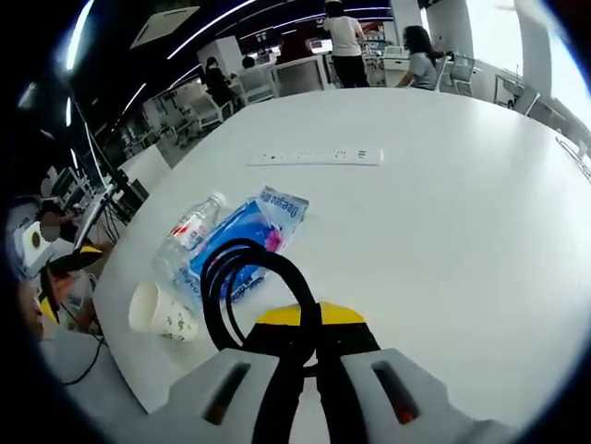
Tell me how far into the scene the cup located at [162, 313] sits, measured from the camera. I need it in cm. around 15.1 centimetres
Estimate the camera's range to the spot at [379, 89]. I need it in cm. around 66.5 centimetres
Checking: how far is the table located at [443, 185] from my camera right now, in cm? around 26.1 centimetres
What's the 3D distance the spot at [197, 92] to the spot at [355, 166], in cm? around 536.6 centimetres
Of the two, the strip located at [316, 157] and the spot at [453, 240], which is closest to the camera? the spot at [453, 240]
